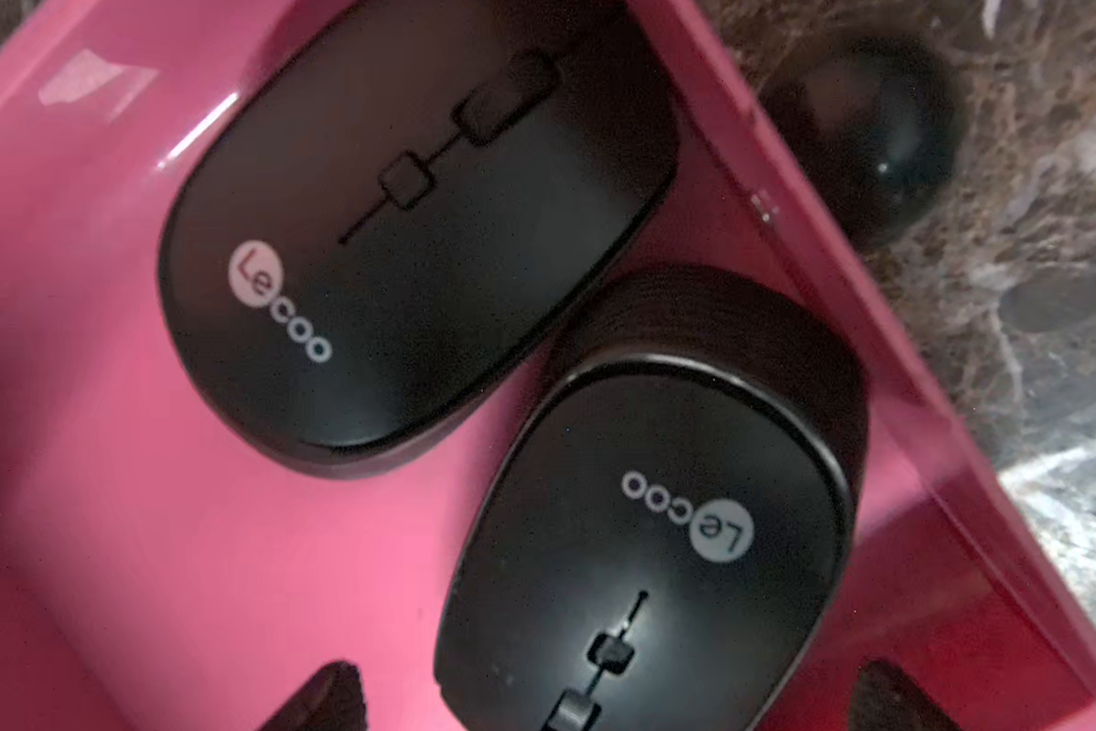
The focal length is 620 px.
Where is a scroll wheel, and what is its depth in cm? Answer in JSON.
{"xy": [526, 80], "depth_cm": 9.1}
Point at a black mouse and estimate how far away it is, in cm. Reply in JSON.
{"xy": [440, 172], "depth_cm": 9.1}
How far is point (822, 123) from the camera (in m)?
0.085
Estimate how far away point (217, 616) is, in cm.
13.9
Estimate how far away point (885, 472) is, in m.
0.118
